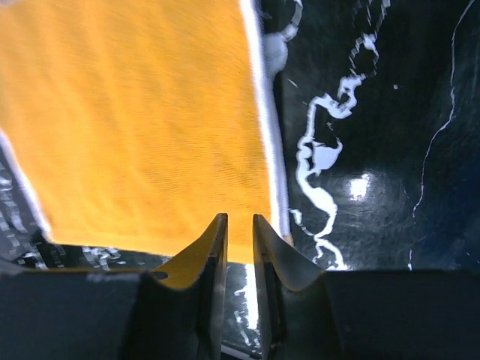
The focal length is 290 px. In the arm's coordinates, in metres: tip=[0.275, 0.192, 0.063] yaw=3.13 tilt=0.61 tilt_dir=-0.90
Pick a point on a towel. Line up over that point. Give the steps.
Towel: at (137, 127)
Spot straight below the gripper: (266, 190)
Offset right in the picture: about -0.088 m
Offset up in the picture: about 0.034 m
Picture right, in the arm's axes = (cos(yaw), sin(yaw)) = (cos(3.13), sin(3.13)) = (-1.000, 0.012)
Picture up, in the arm's axes = (-sin(yaw), cos(yaw)) = (-0.012, -1.000)
Move = offset right * picture right + offset up * picture up = -0.088 * (-1.000, 0.012) + 0.034 * (-0.012, -1.000) = (0.088, -0.035) m
Goal = tip + move = (0.275, 0.192) + (0.088, -0.035) = (0.363, 0.157) m
Length of the move = sqrt(0.088^2 + (-0.035)^2) = 0.095 m
Lined up already (within 0.02 m)? 0.095 >= 0.02, so no
